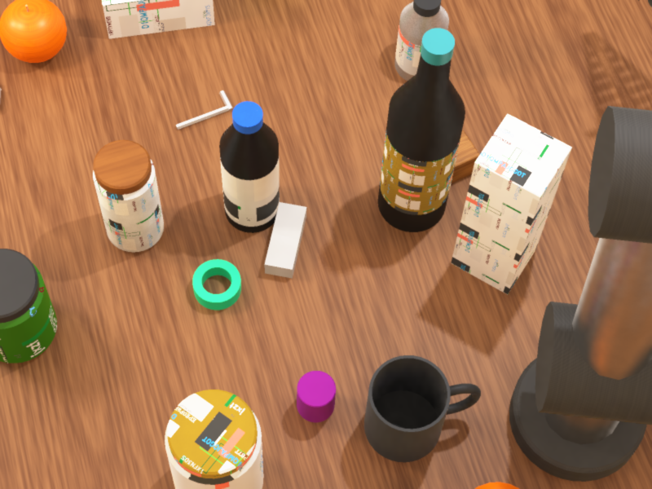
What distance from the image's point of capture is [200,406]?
123.7 centimetres

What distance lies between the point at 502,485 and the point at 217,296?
35.8 cm

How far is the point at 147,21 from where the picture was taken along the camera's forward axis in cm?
158.3

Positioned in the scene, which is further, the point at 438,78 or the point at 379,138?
the point at 379,138

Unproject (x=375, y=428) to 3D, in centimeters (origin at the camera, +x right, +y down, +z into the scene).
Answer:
(4.8, 18.0, 132.6)

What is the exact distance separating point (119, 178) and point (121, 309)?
0.529 feet

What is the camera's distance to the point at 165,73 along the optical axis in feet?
5.181

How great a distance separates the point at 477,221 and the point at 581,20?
0.390 meters

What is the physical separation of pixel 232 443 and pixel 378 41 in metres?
0.589

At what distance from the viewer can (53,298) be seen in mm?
1443

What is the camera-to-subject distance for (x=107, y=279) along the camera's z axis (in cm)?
145.4

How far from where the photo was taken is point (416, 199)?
142.5cm

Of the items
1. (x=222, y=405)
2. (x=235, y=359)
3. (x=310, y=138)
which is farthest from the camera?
(x=310, y=138)

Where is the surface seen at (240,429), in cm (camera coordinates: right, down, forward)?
(-7.7, 16.7, 122.7)

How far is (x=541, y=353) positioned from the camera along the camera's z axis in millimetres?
1286

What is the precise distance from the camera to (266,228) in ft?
4.879

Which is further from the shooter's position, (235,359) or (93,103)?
(93,103)
